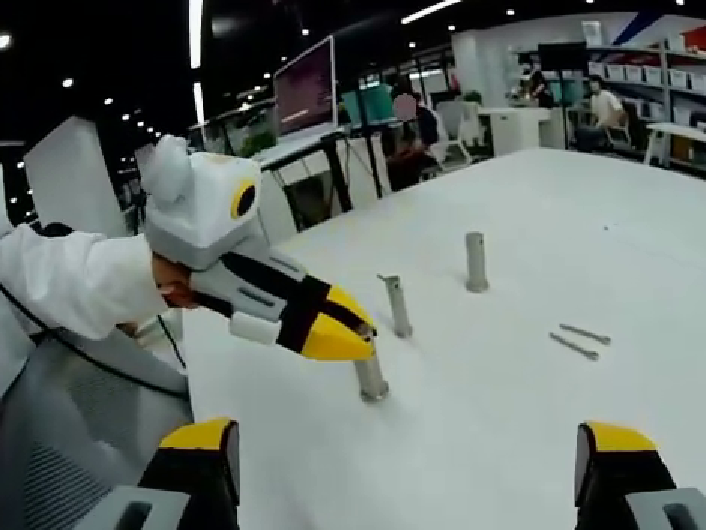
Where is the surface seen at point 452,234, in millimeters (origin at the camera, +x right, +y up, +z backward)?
(154, 48, -475)

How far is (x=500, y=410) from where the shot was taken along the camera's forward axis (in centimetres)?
19.7

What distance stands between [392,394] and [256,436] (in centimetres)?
12.5

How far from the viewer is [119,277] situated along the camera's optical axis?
19.0 cm

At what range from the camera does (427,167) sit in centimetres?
241.9

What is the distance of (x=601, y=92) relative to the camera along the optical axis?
2.81m

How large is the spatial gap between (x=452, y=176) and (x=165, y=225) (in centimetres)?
74.8

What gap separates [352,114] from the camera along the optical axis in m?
1.95

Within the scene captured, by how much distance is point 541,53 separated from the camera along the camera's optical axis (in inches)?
109.07

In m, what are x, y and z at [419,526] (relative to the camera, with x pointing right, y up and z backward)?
(0.035, -0.156, -0.140)

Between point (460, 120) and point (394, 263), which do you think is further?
point (460, 120)

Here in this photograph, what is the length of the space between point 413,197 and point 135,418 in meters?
0.65

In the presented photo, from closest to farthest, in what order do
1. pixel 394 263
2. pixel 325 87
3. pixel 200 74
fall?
pixel 394 263 < pixel 325 87 < pixel 200 74

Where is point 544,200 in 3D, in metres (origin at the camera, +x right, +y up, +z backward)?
(0.357, 0.129, -0.517)

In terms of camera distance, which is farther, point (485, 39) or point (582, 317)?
point (485, 39)

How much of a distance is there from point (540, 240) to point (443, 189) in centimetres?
33.2

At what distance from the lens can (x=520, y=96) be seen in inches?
151.83

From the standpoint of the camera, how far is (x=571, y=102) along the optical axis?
3.00m

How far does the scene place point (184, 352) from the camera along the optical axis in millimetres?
387

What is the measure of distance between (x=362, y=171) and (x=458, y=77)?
436.0 cm

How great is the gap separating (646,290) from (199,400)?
0.51 metres

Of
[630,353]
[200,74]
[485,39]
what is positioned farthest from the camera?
[485,39]

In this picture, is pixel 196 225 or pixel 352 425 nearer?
pixel 196 225
